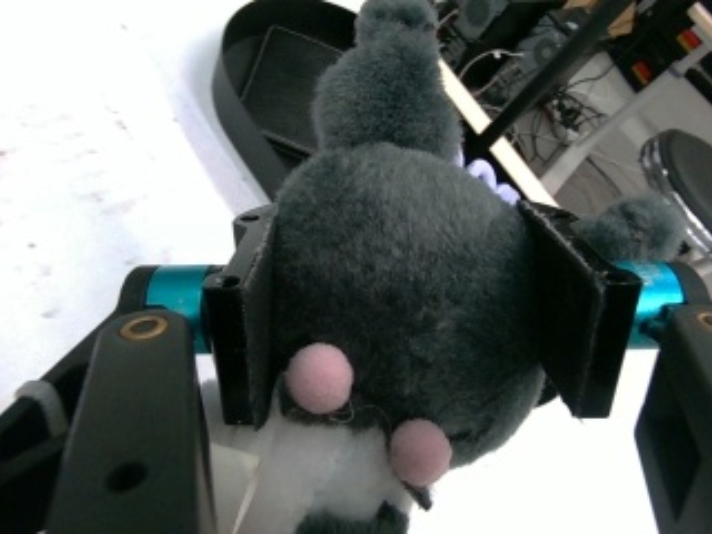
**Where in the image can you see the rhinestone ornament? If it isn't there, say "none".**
none

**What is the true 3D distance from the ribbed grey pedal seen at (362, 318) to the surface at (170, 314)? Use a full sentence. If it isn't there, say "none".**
none

**When you look at this picture and think about how far things are from the camera, which would you say is nearer, the surface at (78, 303) or the surface at (666, 263)? Use a full sentence.**
Of the surface at (78, 303) and the surface at (666, 263), nearest the camera position is the surface at (666, 263).

**How far is it from the grey plush toy seen at (403, 268) over to the surface at (406, 334)? Use a full sentence. If it isn't there, say "none".**
From the grey plush toy seen at (403, 268) to the surface at (406, 334) it is 1.3 cm.

**How far are the surface at (626, 299) and the surface at (328, 332) from each other? Use a full sentence.**
distance from the surface at (626, 299) to the surface at (328, 332) is roughly 5.4 cm

